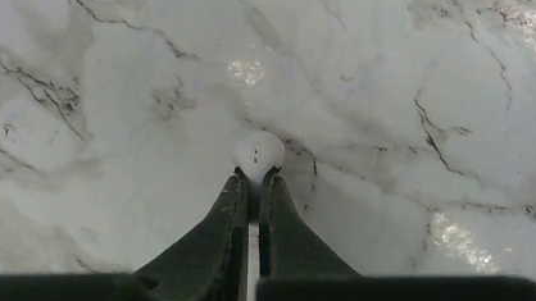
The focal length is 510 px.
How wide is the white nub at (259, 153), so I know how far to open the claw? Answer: 1.6 centimeters, roughly.
